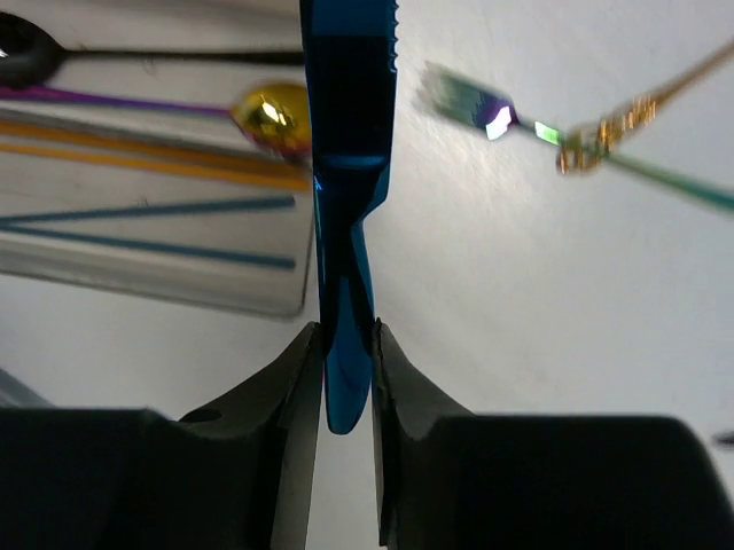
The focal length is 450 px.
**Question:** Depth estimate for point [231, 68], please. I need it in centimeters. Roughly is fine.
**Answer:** 26 cm

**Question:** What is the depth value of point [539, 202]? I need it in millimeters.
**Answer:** 272 mm

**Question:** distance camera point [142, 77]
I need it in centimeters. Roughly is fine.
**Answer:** 26 cm

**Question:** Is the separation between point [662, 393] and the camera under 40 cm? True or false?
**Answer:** True

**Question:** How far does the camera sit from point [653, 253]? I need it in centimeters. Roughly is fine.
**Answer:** 28 cm

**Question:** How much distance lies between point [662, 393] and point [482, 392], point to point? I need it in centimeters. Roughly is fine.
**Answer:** 12 cm

